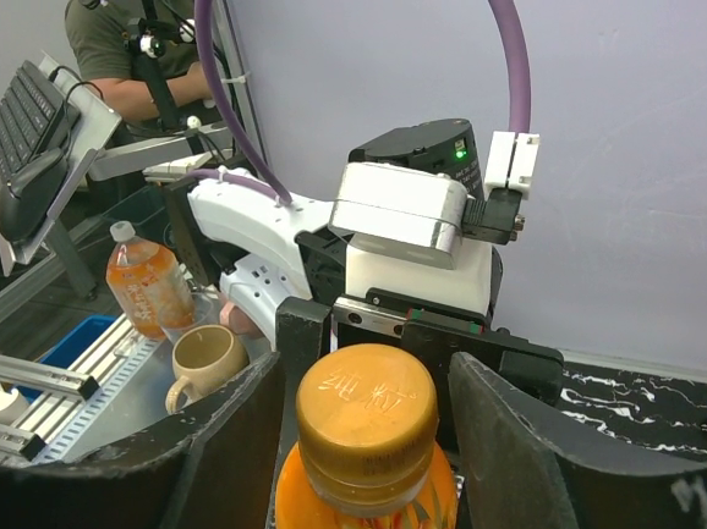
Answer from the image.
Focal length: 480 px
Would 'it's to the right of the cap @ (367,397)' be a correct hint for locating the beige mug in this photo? no
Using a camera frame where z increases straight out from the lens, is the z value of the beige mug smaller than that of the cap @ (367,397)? no
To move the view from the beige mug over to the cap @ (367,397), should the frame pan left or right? right
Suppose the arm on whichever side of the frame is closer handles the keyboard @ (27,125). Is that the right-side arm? no
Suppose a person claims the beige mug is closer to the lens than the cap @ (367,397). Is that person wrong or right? wrong
